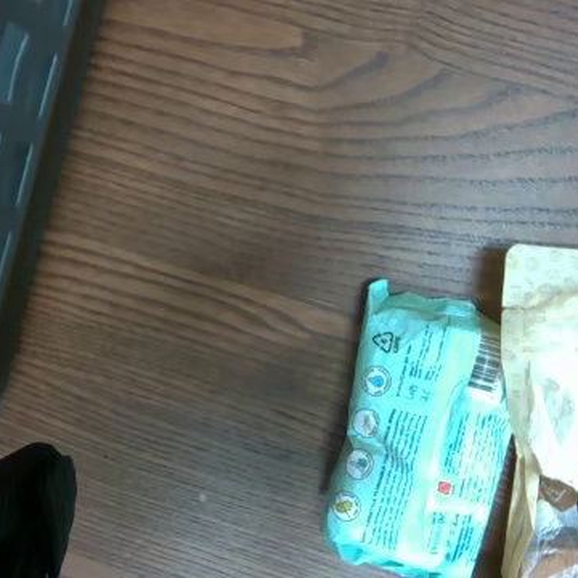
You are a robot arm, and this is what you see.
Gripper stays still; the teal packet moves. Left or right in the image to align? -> left
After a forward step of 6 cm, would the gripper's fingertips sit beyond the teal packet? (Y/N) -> N
